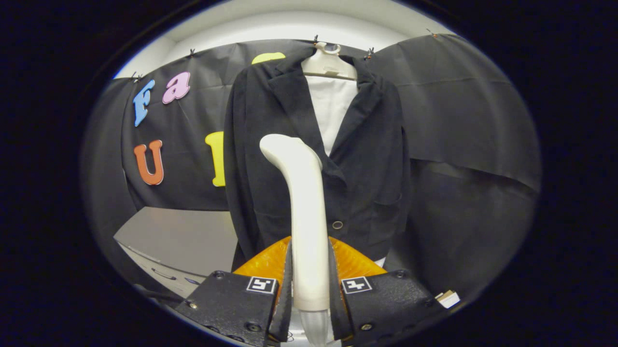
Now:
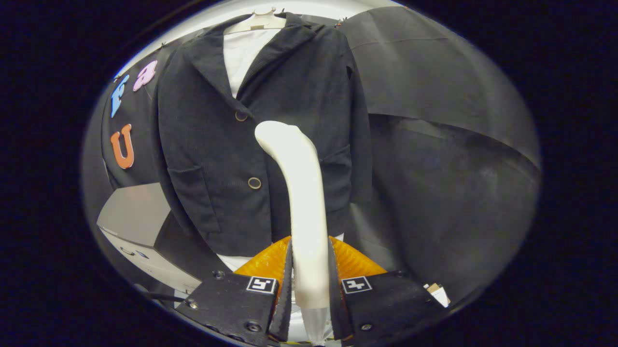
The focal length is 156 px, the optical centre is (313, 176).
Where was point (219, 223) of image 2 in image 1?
hidden
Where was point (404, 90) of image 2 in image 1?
[432, 137]
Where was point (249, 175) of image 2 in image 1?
[335, 218]
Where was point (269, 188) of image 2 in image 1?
[346, 227]
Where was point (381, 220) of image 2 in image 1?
[405, 246]
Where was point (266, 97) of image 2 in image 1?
[352, 157]
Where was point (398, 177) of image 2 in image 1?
[423, 210]
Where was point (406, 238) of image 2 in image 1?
[426, 259]
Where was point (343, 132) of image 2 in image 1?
[398, 184]
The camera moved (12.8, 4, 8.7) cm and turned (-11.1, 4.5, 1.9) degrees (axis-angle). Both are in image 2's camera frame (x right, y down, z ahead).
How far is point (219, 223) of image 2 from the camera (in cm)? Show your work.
Same point in image 1: hidden, so can't triangulate
Depth ≈ 24.9 cm
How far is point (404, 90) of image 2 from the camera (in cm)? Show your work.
Same point in image 1: (432, 137)
Lens distortion: too large to triangulate
Depth ≈ 35.9 cm
